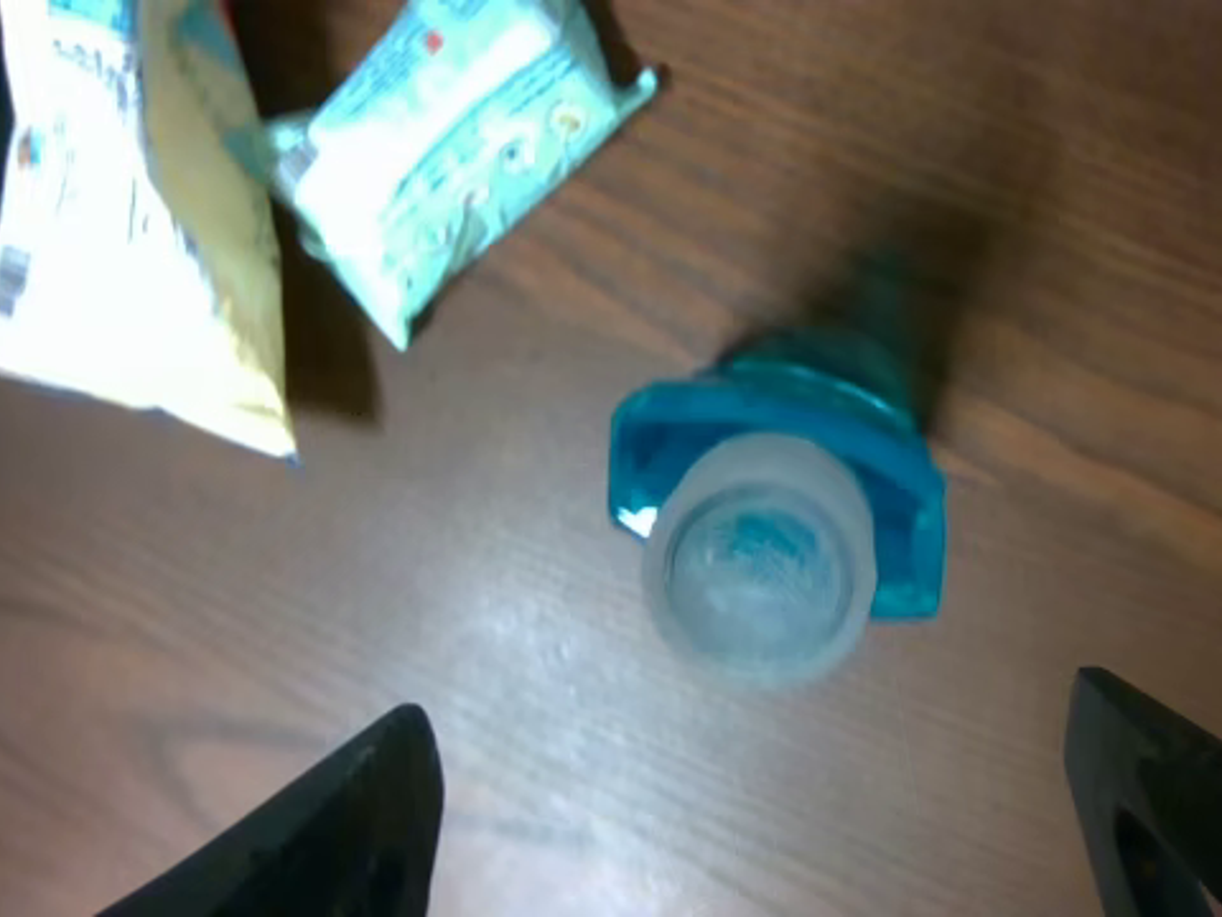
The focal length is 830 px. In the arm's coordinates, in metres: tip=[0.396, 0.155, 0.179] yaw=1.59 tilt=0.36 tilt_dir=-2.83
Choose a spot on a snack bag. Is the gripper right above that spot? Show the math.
Snack bag: pixel (131, 309)
Where the gripper would land: (788, 508)
Offset right in the image ≈ -0.194 m
Offset up in the image ≈ 0.064 m
Image right, in the arm's axes = (cos(yaw), sin(yaw)) = (cos(1.59), sin(1.59)) = (-0.019, 1.000)
Image up, in the arm's axes = (-sin(yaw), cos(yaw)) = (-1.000, -0.019)
Move = offset right * image right + offset up * image up = -0.194 * (-0.019, 1.000) + 0.064 * (-1.000, -0.019) = (-0.060, -0.195) m
Target = tip + move = (0.396, 0.155) + (-0.060, -0.195) = (0.336, -0.040) m
Distance to move = sqrt((-0.060)^2 + (-0.195)^2) = 0.204 m
Lined up (within 0.02 m)? 0.204 >= 0.02, so no
